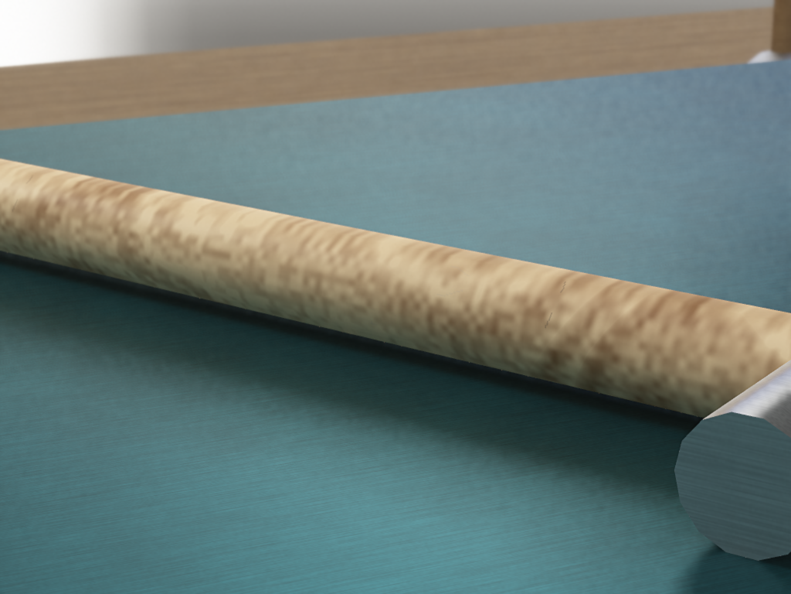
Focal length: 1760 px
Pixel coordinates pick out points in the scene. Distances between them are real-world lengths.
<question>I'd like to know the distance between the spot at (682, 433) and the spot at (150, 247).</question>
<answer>147 mm</answer>
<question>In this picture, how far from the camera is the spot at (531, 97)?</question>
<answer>685 mm</answer>
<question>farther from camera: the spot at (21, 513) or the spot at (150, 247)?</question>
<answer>the spot at (150, 247)</answer>
